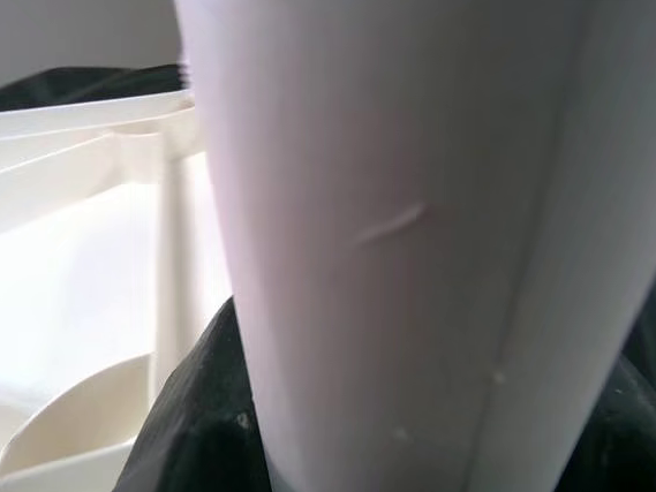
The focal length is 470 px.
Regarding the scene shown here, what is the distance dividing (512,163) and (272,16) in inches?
1.09

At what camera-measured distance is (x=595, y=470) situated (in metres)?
0.061

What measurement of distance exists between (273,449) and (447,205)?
0.039m

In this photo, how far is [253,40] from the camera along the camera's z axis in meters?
0.047

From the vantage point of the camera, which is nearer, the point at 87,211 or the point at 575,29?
the point at 575,29

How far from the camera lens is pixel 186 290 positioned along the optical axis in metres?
0.195

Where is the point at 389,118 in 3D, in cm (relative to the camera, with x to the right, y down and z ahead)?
(0.6, -1.3, 4.6)

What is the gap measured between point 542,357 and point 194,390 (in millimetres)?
45

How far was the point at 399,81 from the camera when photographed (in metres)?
0.044

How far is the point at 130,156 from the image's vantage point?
11.15 inches

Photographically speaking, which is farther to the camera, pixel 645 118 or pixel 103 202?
pixel 103 202

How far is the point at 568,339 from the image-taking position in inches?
2.29

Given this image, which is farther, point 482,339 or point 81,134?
point 81,134

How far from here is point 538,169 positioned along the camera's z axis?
0.152ft

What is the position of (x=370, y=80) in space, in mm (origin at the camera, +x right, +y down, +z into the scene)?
(4, -16, 45)

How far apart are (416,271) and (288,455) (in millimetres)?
30

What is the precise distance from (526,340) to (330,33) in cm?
4.2

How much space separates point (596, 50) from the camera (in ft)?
0.139

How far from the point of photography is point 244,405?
62mm

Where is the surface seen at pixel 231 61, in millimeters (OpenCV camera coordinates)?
(-10, -20, 50)
